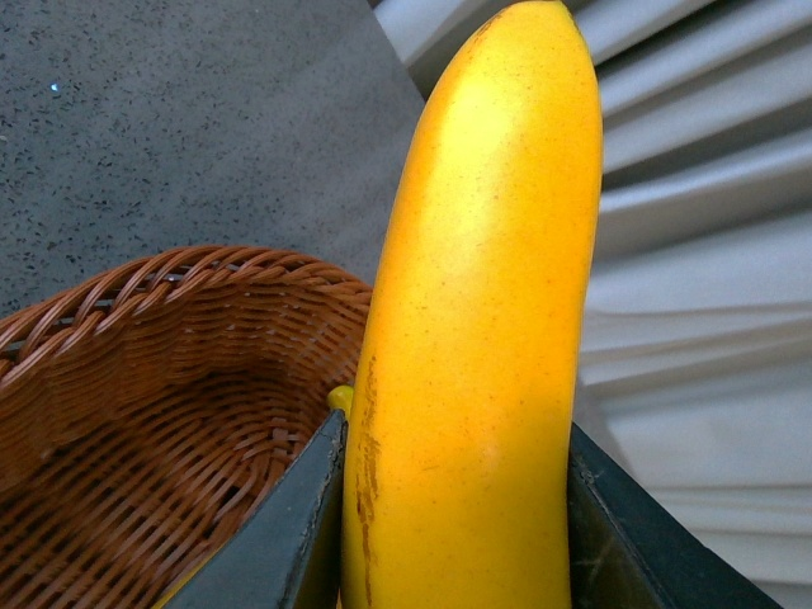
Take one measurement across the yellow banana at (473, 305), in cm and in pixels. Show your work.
Actual span: about 3.4 cm
Opposite edges: (371, 298), (581, 314)
Span in the image = sqrt((581 - 371)^2 + (314 - 298)^2) = 211 px
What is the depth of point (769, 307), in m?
0.399
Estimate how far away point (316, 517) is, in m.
0.070
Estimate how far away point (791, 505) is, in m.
0.489
